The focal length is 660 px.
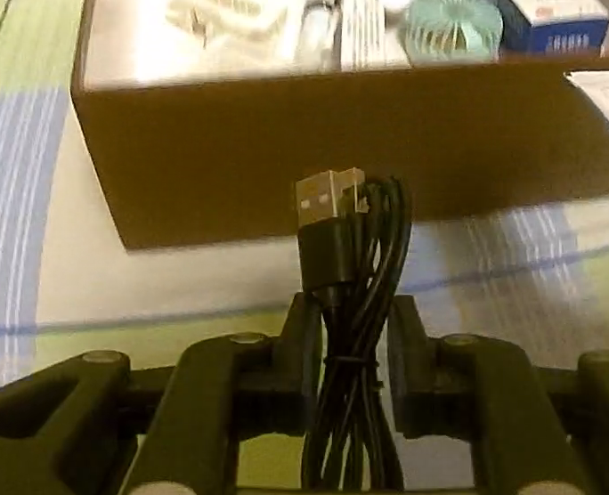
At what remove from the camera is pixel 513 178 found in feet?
1.09

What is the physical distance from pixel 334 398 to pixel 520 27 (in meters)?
0.33

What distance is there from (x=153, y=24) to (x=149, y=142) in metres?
0.21

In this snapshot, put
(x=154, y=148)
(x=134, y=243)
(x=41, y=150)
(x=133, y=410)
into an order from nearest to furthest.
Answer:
1. (x=133, y=410)
2. (x=154, y=148)
3. (x=134, y=243)
4. (x=41, y=150)

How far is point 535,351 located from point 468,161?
0.334ft

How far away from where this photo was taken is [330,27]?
0.41 meters

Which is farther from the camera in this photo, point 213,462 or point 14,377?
point 14,377

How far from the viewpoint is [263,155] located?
0.947ft

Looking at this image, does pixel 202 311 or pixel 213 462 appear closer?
pixel 213 462

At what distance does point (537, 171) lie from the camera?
330 mm

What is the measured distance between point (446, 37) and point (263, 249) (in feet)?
0.58

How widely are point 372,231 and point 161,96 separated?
12.9 cm

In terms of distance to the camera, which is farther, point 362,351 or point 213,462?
point 362,351

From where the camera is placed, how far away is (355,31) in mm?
403

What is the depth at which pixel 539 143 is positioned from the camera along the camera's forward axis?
30.9 cm

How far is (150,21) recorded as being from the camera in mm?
444

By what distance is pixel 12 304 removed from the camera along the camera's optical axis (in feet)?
1.06

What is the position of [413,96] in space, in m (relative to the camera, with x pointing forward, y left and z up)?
(0.268, -0.045, 0.062)

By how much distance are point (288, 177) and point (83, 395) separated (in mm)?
226

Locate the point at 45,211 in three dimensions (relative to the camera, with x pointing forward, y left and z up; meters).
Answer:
(0.357, 0.147, 0.017)

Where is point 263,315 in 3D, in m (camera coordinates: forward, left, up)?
(0.328, 0.020, -0.034)

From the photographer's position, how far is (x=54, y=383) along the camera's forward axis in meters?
0.09

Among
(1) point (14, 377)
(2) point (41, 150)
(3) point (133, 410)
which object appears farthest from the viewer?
(2) point (41, 150)
